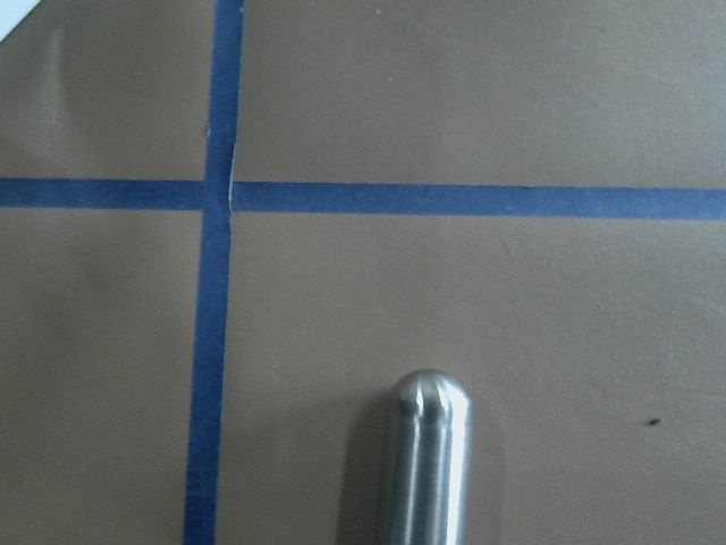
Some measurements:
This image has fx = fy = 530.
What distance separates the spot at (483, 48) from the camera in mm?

It's 170 mm away.

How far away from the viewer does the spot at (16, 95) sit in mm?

The camera is 174 mm from the spot at (16, 95).

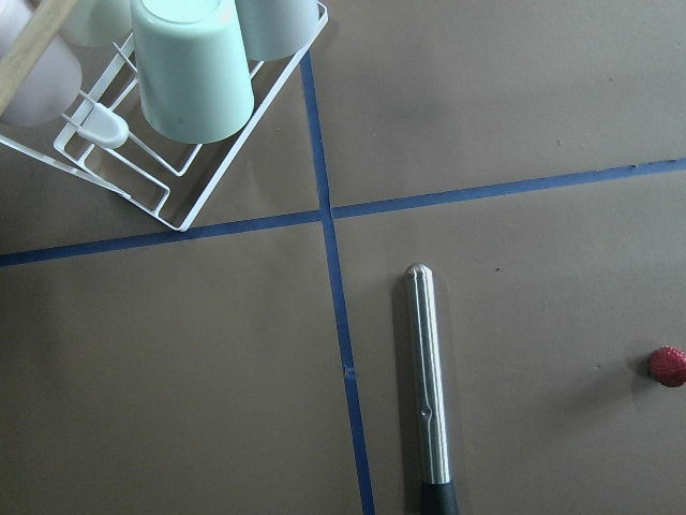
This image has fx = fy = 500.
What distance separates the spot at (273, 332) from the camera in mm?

It's 416 mm away.

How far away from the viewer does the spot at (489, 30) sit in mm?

The camera is 429 mm from the spot at (489, 30).

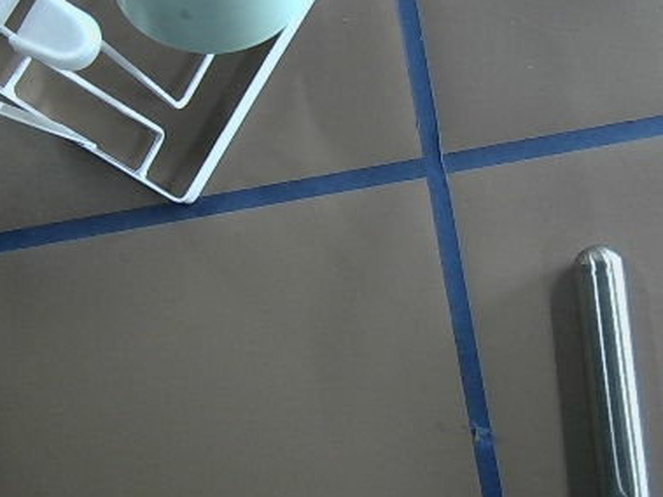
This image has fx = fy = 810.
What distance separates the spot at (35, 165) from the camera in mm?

It's 418 mm away.

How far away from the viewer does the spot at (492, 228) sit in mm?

The camera is 391 mm from the spot at (492, 228).

